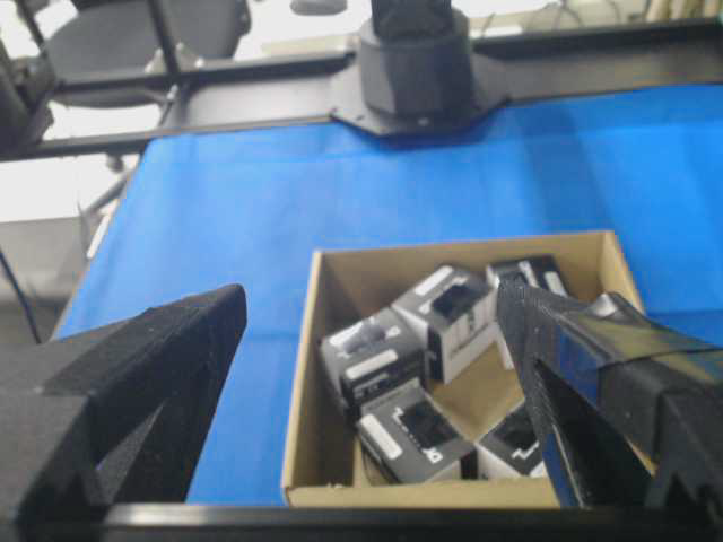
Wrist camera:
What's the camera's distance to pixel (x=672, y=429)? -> Close to 0.082 m.
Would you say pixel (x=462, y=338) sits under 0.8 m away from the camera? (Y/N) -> Y
